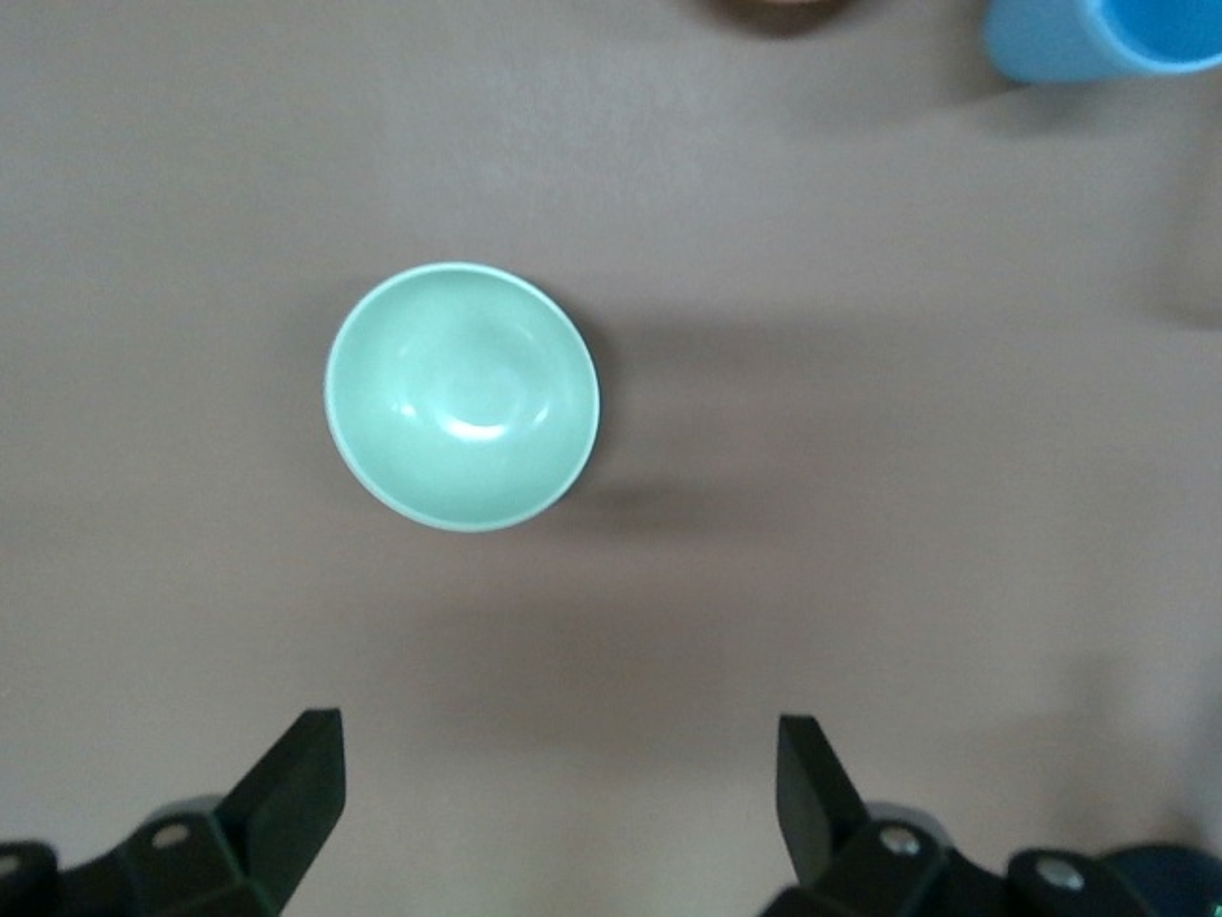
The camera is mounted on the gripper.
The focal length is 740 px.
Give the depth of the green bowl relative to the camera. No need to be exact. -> 405 mm
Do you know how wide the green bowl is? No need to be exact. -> 137 mm
